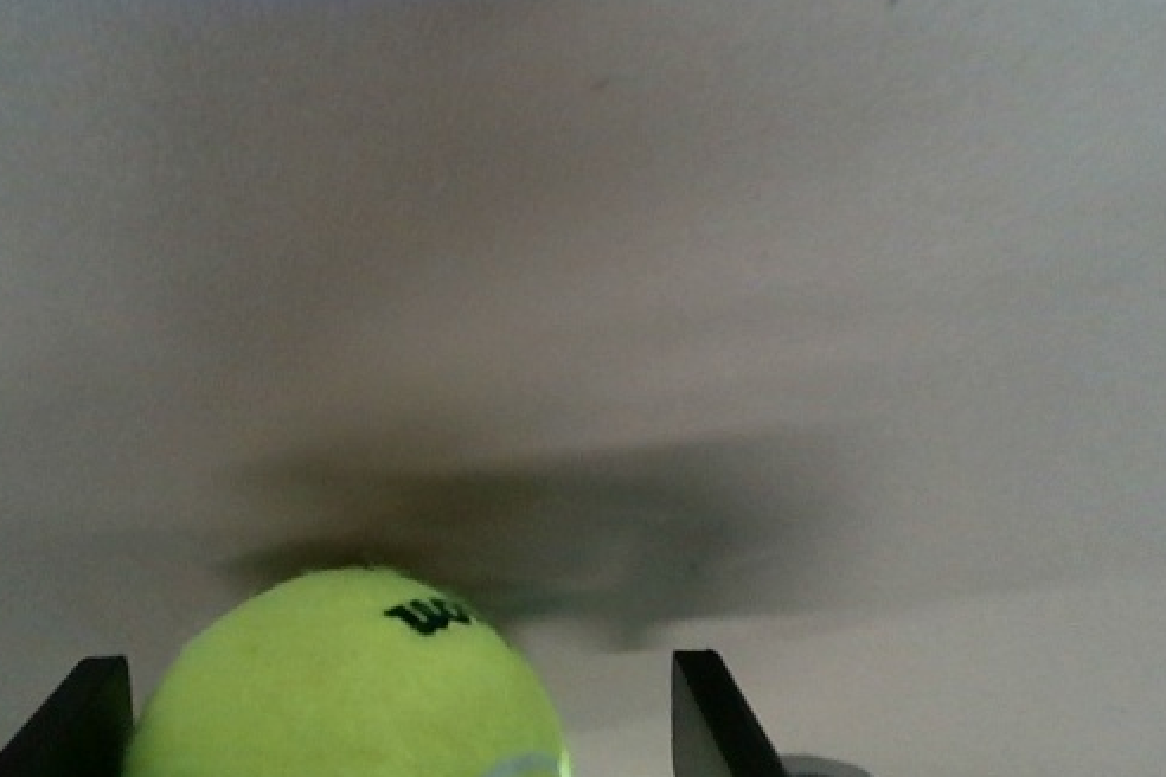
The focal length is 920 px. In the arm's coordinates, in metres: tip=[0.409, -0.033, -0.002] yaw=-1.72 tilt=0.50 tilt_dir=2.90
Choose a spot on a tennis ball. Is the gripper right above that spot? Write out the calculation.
Tennis ball: pixel (349, 742)
Going straight down, the gripper lands at: (403, 661)
Gap right in the image ≈ -0.002 m
Gap up in the image ≈ 0.037 m (measured parallel to the ground, though from here the point appears below the landing spot)
Image right, in the arm's axes = (cos(yaw), sin(yaw)) = (cos(-1.72), sin(-1.72)) = (-0.149, -0.989)
Image up, in the arm's axes = (-sin(yaw), cos(yaw)) = (0.989, -0.149)
Move = gap right × image right + gap up × image up = -0.002 × (-0.149, -0.989) + 0.037 × (0.989, -0.149) = (0.037, -0.004) m
Target = tip + move = (0.409, -0.033) + (0.037, -0.004) = (0.446, -0.037) m
Length of the move = √(0.037² + (-0.004)²) = 0.037 m
Lined up (within 0.02 m)? 0.037 ≥ 0.02, so no
